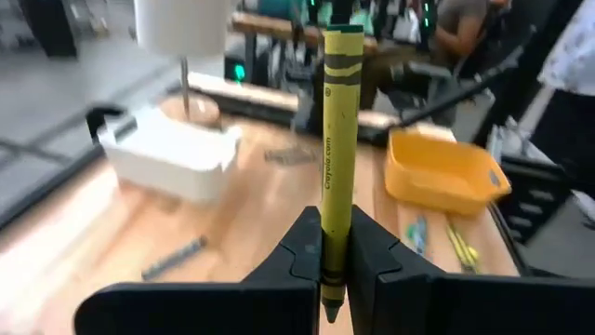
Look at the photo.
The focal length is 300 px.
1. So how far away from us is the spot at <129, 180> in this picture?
1.6 feet or so.
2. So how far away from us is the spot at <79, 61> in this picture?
9.7 feet or so.
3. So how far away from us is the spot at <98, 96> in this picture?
8.1 feet or so.
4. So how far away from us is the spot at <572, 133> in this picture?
6.8 feet or so.
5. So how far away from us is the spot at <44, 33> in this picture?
9.2 feet or so.
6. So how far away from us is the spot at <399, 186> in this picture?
1.8 feet or so.
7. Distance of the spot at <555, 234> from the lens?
6.3 feet, roughly.
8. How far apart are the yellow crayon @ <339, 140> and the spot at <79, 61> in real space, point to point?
Close to 12.4 feet.
